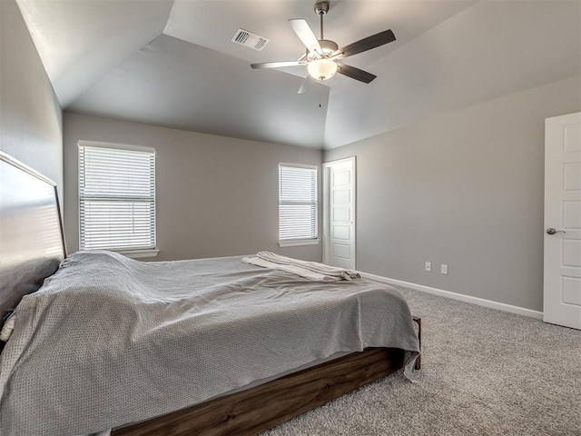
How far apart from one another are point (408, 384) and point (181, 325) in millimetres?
1505

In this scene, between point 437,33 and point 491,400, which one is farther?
point 437,33

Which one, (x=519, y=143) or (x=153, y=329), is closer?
(x=153, y=329)

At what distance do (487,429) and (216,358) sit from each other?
144 cm

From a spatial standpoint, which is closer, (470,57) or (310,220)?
(470,57)

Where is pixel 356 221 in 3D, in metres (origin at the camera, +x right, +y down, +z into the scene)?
(1.19, 0.06, 5.16)

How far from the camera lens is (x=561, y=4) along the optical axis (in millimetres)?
2312

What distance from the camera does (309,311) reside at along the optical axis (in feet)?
5.11

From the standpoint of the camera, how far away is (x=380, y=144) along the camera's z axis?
15.4 ft

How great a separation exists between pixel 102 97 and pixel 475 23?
4.09 metres

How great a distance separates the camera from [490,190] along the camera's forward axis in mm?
3396

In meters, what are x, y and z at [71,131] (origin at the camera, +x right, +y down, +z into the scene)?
(-2.73, -1.08, 3.57)

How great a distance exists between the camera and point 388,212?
15.1 ft

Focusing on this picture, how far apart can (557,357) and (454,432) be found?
1.46m

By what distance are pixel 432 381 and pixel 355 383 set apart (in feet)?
1.82

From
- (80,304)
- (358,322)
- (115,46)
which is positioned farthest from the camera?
(115,46)

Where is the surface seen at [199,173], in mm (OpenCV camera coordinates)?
(-1404, -678, 4410)

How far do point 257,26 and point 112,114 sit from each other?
225 cm

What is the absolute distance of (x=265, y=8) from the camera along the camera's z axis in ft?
8.43

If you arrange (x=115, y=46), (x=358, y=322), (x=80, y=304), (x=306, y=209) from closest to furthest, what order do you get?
(x=80, y=304) → (x=358, y=322) → (x=115, y=46) → (x=306, y=209)

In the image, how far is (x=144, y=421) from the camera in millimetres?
1152

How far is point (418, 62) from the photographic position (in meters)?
3.29

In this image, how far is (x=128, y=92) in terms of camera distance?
11.3 feet
